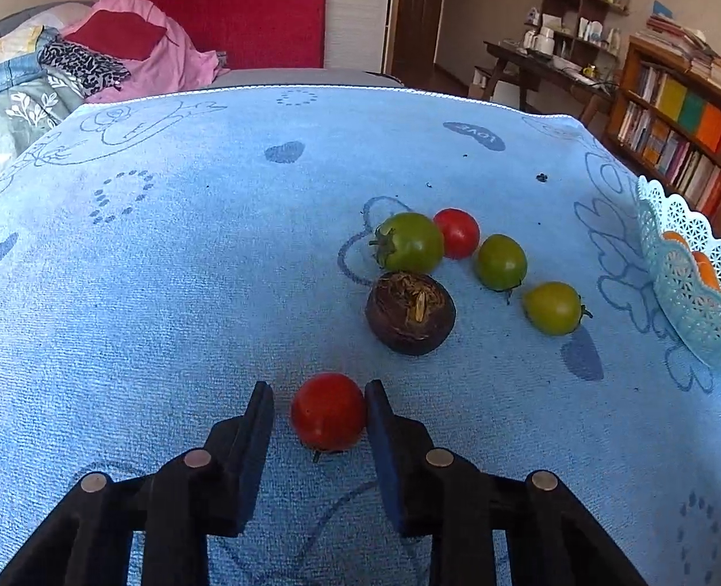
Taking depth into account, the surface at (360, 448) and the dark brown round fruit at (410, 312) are 2 inches apart.
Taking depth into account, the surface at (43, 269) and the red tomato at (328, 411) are 7 inches apart.
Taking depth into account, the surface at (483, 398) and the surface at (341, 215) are 5 inches apart.
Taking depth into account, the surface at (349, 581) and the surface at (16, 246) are 11 inches apart.
